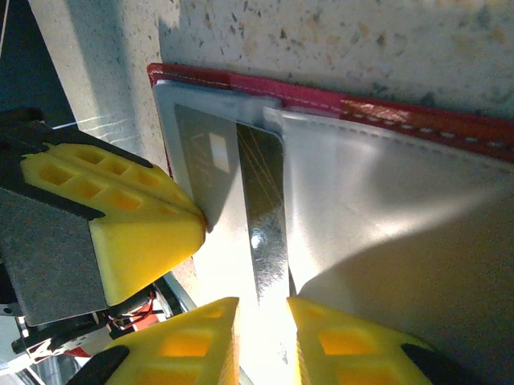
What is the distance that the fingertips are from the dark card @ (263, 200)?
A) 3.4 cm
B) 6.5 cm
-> A
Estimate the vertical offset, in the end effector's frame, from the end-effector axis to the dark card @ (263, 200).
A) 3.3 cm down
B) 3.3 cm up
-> B
